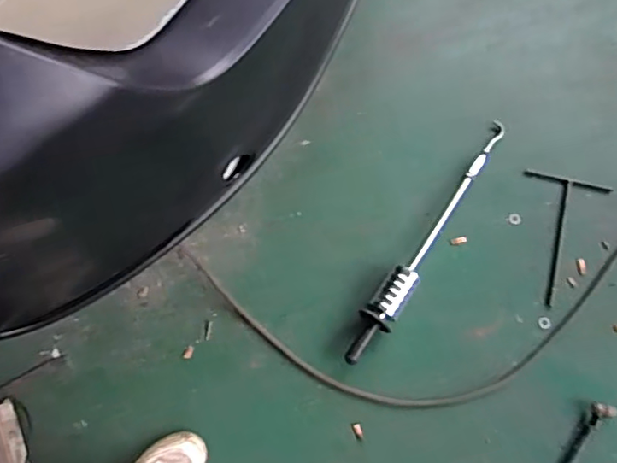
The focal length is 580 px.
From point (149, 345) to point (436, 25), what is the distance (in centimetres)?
99.5

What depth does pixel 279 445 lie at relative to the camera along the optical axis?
44.84 inches

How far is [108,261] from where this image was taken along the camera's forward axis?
69.1 cm

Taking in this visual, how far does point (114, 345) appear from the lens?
3.908 ft

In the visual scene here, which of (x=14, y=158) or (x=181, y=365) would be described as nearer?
(x=14, y=158)

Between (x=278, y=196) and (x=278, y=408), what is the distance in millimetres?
452

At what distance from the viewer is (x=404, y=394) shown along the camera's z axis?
1163mm

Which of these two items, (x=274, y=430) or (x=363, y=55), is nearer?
(x=274, y=430)

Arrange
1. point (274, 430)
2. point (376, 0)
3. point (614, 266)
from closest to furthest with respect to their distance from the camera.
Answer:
1. point (274, 430)
2. point (614, 266)
3. point (376, 0)

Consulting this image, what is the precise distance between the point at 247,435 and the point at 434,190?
65.0 cm

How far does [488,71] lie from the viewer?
137.4 cm

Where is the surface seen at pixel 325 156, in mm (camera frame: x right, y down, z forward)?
(38, -169, 1305)

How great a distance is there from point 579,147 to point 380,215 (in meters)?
0.497

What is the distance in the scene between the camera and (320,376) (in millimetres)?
1161

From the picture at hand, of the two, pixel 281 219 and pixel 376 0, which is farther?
pixel 376 0

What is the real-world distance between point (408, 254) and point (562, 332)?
371mm

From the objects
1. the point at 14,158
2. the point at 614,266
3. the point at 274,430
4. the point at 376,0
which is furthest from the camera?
the point at 376,0

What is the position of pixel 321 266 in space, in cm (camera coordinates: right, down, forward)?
(2.8, 7.5, 122.4)

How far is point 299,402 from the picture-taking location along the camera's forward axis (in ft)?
3.790

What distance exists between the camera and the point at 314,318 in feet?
3.859

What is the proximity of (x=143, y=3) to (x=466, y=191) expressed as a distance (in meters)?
0.902

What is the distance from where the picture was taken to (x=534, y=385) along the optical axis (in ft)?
3.889

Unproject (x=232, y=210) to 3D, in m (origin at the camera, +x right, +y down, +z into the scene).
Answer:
(-0.166, -0.046, 1.265)
